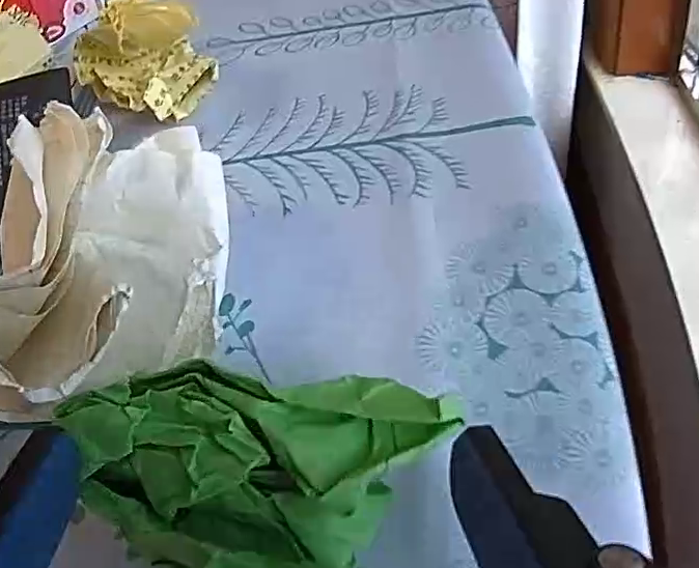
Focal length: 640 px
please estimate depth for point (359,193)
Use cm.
Roughly 21.0 cm
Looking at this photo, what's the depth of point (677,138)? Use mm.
Roughly 698 mm
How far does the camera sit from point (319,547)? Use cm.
Roughly 11.2 cm
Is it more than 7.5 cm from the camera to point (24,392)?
Yes
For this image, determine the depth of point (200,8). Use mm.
Roughly 311 mm
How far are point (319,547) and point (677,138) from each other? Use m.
Roughly 0.751 m
